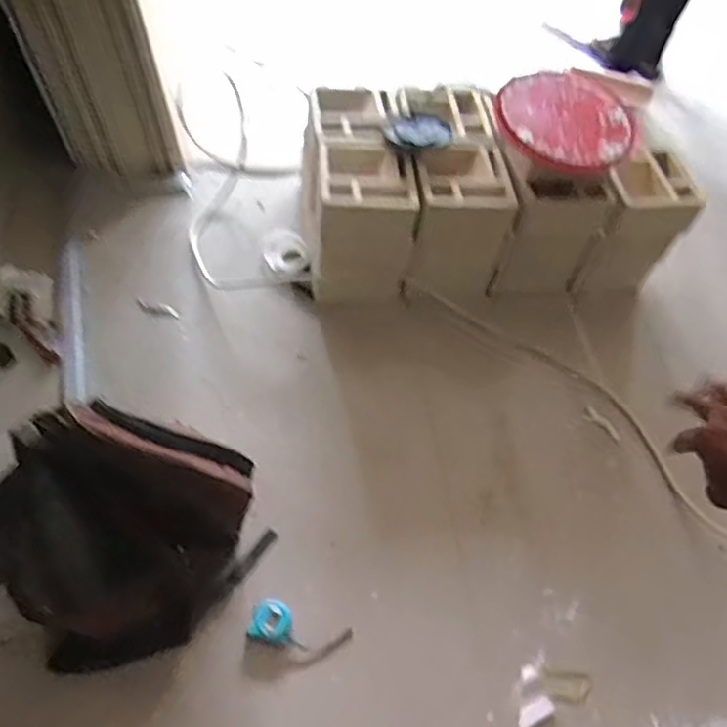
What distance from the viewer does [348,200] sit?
4.597 ft

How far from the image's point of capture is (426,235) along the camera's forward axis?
1.490 m

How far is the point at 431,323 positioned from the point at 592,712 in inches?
34.37

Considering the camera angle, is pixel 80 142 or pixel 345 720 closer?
pixel 345 720

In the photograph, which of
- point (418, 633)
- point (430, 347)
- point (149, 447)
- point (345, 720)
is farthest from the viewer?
point (430, 347)

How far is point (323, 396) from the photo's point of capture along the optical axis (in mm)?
1393

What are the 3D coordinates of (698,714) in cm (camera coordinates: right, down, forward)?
(59.1, 62.0, 119.2)

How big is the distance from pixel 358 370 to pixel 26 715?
3.062 ft

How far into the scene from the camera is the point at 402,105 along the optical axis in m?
1.632

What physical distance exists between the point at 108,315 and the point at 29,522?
0.664m

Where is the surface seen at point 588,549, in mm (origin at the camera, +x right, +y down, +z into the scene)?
(445, 368, 1334)

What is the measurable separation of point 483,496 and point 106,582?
72.8cm

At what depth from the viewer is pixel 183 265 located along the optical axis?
1633mm

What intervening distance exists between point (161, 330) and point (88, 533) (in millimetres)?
623

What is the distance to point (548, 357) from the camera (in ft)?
5.189

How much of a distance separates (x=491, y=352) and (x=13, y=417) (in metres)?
1.074

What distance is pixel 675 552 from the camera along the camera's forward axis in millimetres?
1319

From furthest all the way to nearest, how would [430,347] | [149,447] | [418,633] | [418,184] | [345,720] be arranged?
[430,347] → [418,184] → [418,633] → [345,720] → [149,447]

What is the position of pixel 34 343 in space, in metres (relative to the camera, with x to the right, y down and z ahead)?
(-0.709, -0.043, 1.456)

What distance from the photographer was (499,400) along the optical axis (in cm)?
162.3

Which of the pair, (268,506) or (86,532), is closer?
(86,532)

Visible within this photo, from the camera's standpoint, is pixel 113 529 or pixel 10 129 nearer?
pixel 113 529

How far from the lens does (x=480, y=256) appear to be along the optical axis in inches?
60.63
